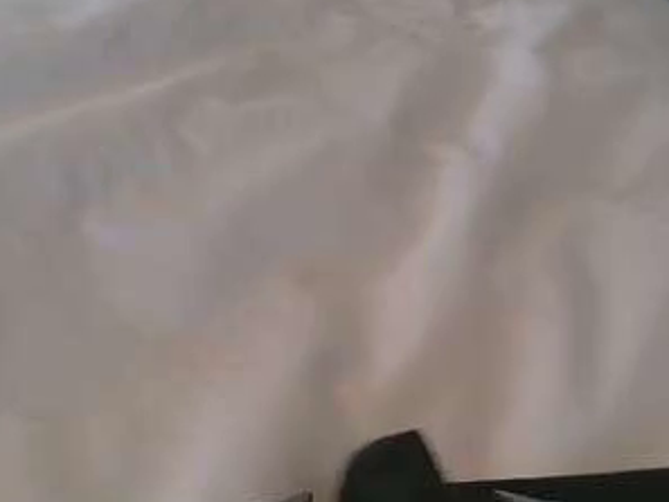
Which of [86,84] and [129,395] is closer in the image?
[129,395]

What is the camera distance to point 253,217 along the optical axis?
1.135ft

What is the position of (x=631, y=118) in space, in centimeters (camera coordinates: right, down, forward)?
(19.7, -8.8, 59.0)

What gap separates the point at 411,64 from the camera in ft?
1.866

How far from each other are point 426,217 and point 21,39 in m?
0.191

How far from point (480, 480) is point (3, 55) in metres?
0.261

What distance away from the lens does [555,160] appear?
484 mm

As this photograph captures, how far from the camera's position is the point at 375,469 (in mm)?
239

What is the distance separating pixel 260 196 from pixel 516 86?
0.283 meters

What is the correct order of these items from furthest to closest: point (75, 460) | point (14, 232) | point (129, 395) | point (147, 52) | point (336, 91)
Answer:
point (336, 91) > point (147, 52) > point (14, 232) > point (129, 395) > point (75, 460)

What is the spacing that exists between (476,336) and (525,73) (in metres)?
0.344

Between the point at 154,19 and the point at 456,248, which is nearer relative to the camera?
the point at 456,248

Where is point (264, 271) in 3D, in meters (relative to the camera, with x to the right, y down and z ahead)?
(-0.025, 0.008, 0.318)

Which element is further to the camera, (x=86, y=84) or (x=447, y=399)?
(x=86, y=84)

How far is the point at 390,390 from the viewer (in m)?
0.280

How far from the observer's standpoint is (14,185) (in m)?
0.299

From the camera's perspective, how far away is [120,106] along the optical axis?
37.5 centimetres

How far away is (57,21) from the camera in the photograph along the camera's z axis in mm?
425

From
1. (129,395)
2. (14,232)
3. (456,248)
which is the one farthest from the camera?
(456,248)

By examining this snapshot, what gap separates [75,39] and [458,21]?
42.6 centimetres

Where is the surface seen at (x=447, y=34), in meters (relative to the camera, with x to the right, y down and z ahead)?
(0.087, -0.164, 0.690)

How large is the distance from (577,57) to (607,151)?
0.603ft

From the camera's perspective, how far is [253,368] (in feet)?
0.890
